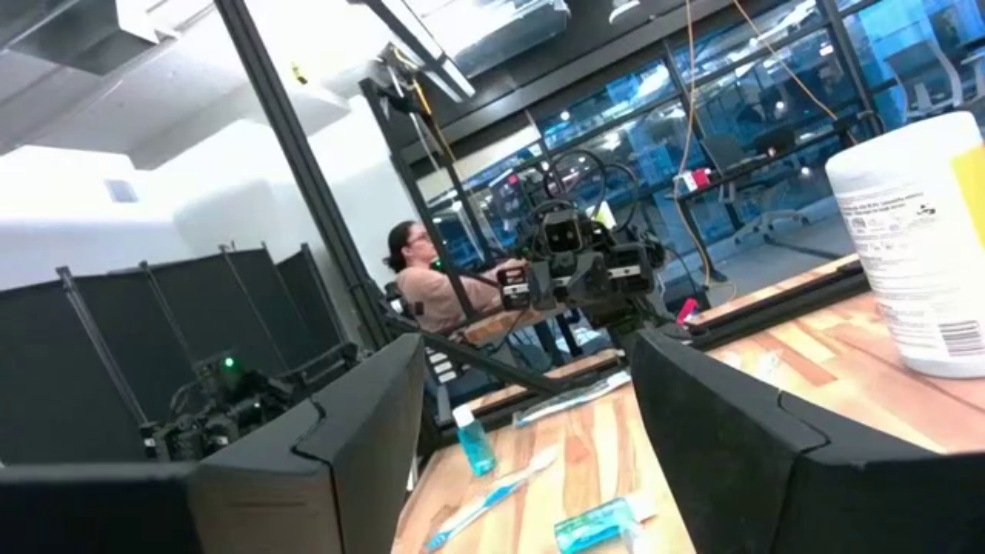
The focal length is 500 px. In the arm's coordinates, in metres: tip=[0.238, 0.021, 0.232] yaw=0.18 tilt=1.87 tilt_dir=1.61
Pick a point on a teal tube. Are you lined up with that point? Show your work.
Teal tube: pixel (601, 525)
Going straight down, the gripper lands: below the picture
Error right in the picture ≈ -0.015 m
Error up in the picture ≈ 0.327 m
Picture right, in the arm's axes = (cos(yaw), sin(yaw)) = (cos(0.18), sin(0.18)) = (0.984, 0.179)
Picture up, in the arm's axes = (-sin(yaw), cos(yaw)) = (-0.179, 0.984)
Move = error right × picture right + error up × picture up = -0.015 × (0.984, 0.179) + 0.327 × (-0.179, 0.984) = (-0.073, 0.319) m
Target = tip + move = (0.238, 0.021) + (-0.073, 0.319) = (0.165, 0.340) m
Length of the move = √((-0.073)² + 0.319²) = 0.327 m
Lined up (within 0.02 m)? 0.327 ≥ 0.02, so no
